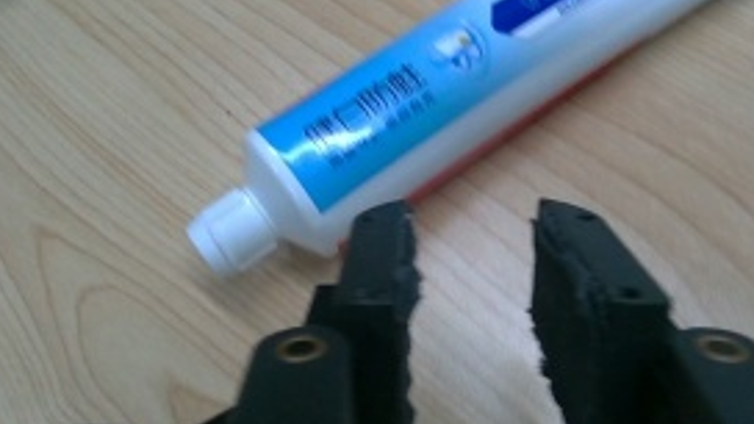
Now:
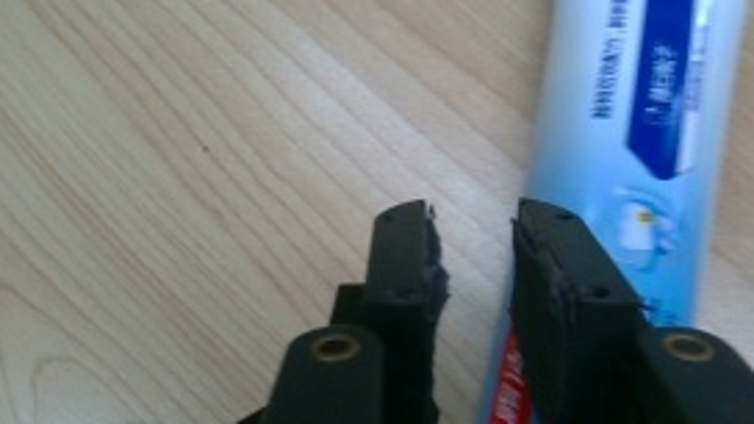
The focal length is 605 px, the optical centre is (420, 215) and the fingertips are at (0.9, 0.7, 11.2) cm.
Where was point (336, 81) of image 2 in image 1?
[339, 53]
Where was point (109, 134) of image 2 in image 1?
[144, 109]
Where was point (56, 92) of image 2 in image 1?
[97, 82]
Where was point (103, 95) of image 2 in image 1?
[138, 80]
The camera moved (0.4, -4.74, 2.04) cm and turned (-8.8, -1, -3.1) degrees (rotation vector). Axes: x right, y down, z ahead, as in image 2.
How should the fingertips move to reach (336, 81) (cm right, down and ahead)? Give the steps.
In image 1: (339, 53)
Lens distortion: small
Without the rotation = (339, 53) rotated by (8.8, 1, 3.1) degrees = (357, -55)
Disparity in y = -55 − 81 = -136 px
Pixels from centre = -55 − 215 = -270 px
Depth = (focal length × move down − pixels from centre × move ahead) ÷ disparity = (605 × (-4.74) − (-270) × 2.04) ÷ (-136) = (-2867.7 − (-550.8)) ÷ (-136) = -2316.9 ÷ (-136) = 17.0 cm
Right of the camera = (x − centre x) × depth ÷ focal length = (336 − 420) × 17.0 ÷ 605 = -2.4 cm
Down from the camera = (y − centre y) × depth ÷ focal length = (81 − 215) × 17.0 ÷ 605 = -3.8 cm
Offset = (right, down, depth) − fingertips = (-2.4, -3.8, 17.0) − (0.9, 0.7, 11.2) = (-3.3, -4.5, 5.8) cm
Would closing now pinch that exact spot? no
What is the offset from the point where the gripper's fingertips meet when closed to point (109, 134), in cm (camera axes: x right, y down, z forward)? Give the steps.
In image 1: (144, 109)
Lens distortion: small
Without the rotation = (144, 109) rotated by (8.8, 1, 3.1) degrees = (154, -4)
Disparity in y = -4 − 134 = -138 px
Pixels from centre = -4 − 215 = -219 px
Depth = (focal length × move down − pixels from centre × move ahead) ÷ disparity = (605 × (-4.74) − (-219) × 2.04) ÷ (-138) = (-2867.7 − (-446.76)) ÷ (-138) = -2420.94 ÷ (-138) = 17.5 cm
Right of the camera = (x − centre x) × depth ÷ focal length = (109 − 420) × 17.5 ÷ 605 = -9.0 cm
Down from the camera = (y − centre y) × depth ÷ focal length = (134 − 215) × 17.5 ÷ 605 = -2.3 cm
Offset = (right, down, depth) − fingertips = (-9.0, -2.3, 17.5) − (0.9, 0.7, 11.2) = (-9.9, -3.0, 6.3) cm
Would closing now pinch that exact spot? no
